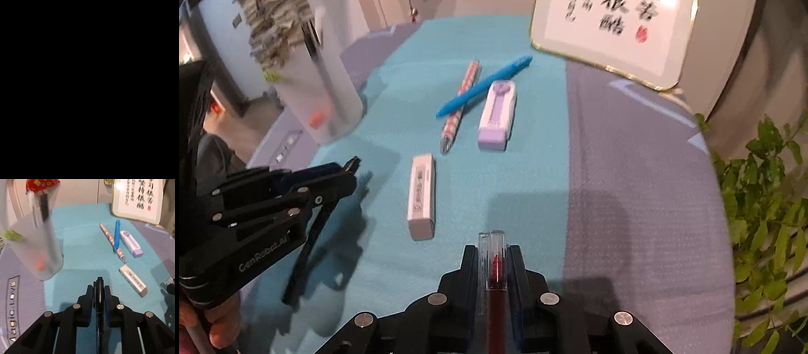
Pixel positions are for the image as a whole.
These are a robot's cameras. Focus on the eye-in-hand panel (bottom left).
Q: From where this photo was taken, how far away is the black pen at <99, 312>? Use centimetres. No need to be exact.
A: Around 10 cm.
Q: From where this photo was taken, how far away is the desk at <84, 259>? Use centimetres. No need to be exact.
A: Around 18 cm.
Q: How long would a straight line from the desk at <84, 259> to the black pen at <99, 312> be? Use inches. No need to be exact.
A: Around 4 in.
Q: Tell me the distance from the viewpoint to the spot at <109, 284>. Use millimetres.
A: Around 148 mm.
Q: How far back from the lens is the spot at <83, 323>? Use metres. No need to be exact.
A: Around 0.06 m.
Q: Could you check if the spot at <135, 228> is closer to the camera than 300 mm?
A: Yes.
